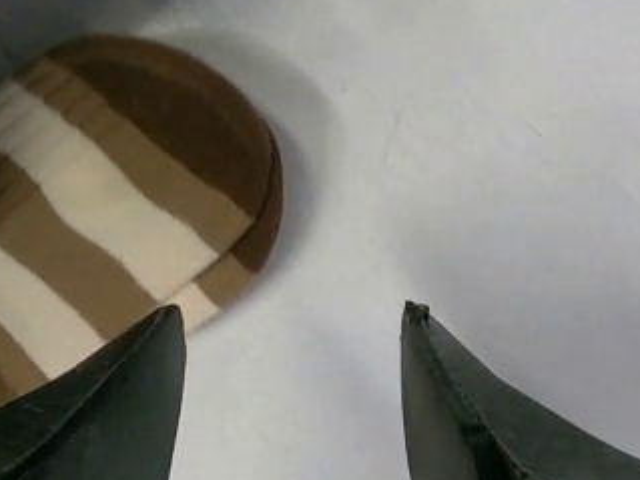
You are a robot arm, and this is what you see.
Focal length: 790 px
**Question:** Give the depth of the spot at (472, 252) relative to the camera. Use cm.
**Answer:** 22.9

**Question:** From where this photo was taken, how far away is the spot at (484, 115) (cm)?
**Answer:** 21.9

**Question:** distance camera the spot at (105, 3)
Use cm.
**Answer:** 22.5

**Question:** What's the difference between how far the spot at (93, 308) is and how far the spot at (141, 344) is from the camera (cm)?
**Answer:** 11.3

**Question:** Estimate the camera's range to the spot at (402, 225). Use cm.
**Answer:** 23.0

